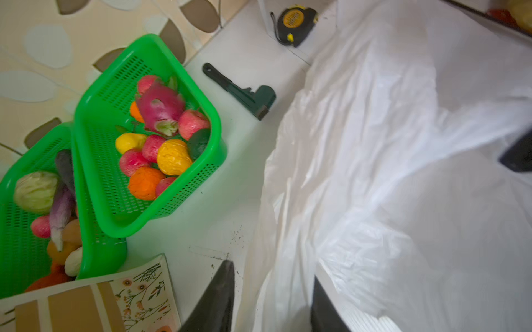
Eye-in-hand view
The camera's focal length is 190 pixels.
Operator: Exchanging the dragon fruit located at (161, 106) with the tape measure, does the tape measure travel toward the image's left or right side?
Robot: left
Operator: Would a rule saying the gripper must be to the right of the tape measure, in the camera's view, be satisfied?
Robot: no
